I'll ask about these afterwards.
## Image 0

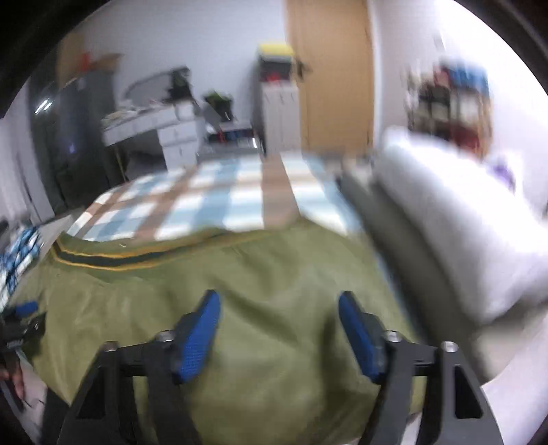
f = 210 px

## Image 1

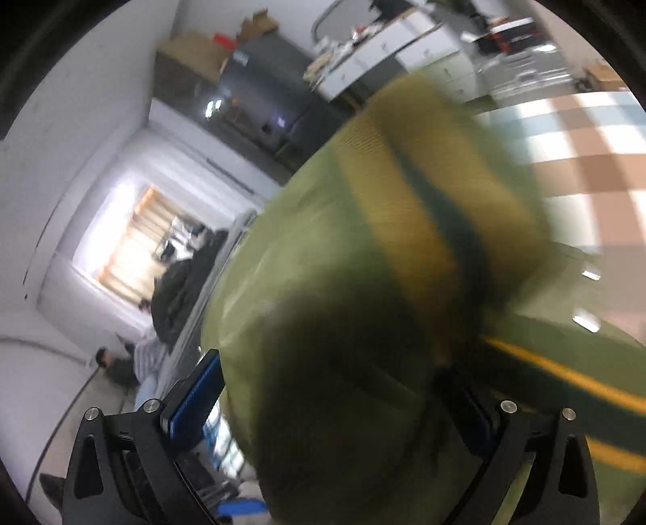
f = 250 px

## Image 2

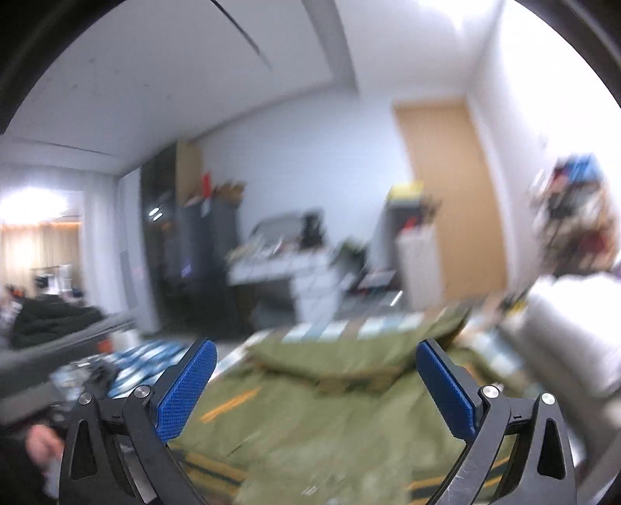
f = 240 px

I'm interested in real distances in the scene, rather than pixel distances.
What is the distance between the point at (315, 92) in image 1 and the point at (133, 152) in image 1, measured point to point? about 2236 millimetres
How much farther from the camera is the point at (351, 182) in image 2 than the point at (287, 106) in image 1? 616 millimetres
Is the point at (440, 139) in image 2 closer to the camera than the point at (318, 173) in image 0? no
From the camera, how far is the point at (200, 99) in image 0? about 1512 millimetres
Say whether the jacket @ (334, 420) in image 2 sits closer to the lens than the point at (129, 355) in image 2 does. yes
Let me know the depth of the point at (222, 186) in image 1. about 2562 millimetres
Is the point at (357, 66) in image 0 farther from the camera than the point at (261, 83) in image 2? no
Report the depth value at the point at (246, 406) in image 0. about 90 millimetres
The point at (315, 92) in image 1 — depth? about 1304 millimetres
